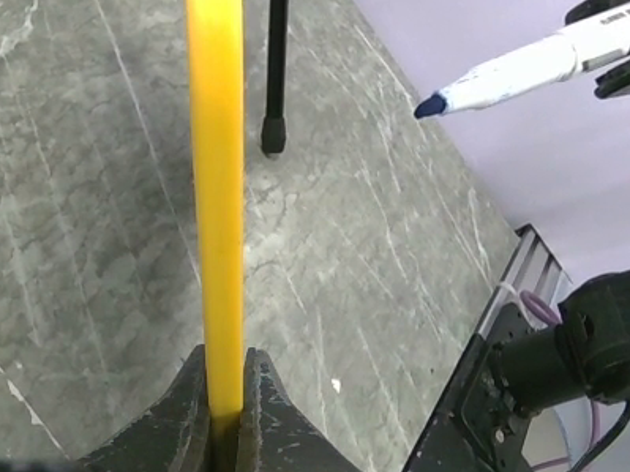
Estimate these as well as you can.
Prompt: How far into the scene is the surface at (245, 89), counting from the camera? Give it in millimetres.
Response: 487

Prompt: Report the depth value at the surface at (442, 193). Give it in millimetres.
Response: 657

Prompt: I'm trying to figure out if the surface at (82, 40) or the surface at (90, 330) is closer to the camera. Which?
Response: surface at (90, 330)

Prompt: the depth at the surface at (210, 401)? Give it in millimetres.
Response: 97

